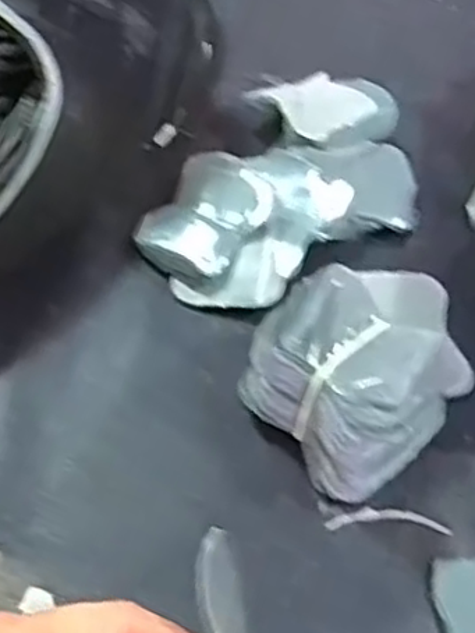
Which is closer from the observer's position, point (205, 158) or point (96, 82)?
point (96, 82)

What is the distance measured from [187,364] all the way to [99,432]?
0.190ft

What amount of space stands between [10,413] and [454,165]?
0.32 meters

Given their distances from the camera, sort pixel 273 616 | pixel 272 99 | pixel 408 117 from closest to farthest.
pixel 273 616, pixel 272 99, pixel 408 117

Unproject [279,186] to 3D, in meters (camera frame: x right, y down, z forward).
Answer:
(0.024, -0.076, 0.476)

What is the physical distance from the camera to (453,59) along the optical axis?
1.960ft

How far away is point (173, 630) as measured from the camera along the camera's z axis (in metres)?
0.25

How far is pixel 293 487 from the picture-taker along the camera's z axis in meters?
0.40

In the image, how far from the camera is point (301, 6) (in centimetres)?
61.4

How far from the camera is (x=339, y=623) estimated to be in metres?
0.37

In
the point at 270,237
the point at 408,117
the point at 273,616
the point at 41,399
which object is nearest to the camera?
the point at 273,616

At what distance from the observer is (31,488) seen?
1.250 feet

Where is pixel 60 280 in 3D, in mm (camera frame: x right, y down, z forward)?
(-97, -19, 441)

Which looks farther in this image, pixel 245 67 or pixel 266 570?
pixel 245 67

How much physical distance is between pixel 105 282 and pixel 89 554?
0.488 ft

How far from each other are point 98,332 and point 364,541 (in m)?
0.17

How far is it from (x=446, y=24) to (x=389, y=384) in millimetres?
364

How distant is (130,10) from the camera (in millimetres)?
421

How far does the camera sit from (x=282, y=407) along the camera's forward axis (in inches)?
15.64

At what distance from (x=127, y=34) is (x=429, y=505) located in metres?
0.28

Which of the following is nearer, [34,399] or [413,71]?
[34,399]

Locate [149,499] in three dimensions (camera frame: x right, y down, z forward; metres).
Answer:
(-0.042, 0.086, 0.385)

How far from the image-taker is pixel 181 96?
0.54 meters
